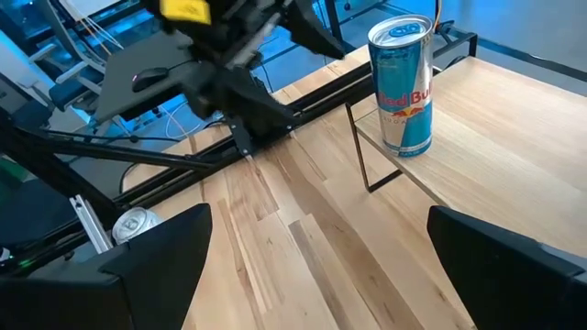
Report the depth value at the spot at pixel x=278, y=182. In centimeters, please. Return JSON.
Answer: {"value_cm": 57.3}
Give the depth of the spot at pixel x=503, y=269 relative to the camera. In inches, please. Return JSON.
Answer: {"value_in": 2.9}
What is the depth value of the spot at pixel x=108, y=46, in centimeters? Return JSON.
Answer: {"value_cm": 270.8}
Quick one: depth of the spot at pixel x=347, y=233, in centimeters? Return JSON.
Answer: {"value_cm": 45.6}
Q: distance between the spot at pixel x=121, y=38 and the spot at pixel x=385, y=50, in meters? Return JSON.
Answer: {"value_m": 3.221}
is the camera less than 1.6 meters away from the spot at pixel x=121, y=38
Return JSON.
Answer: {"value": false}
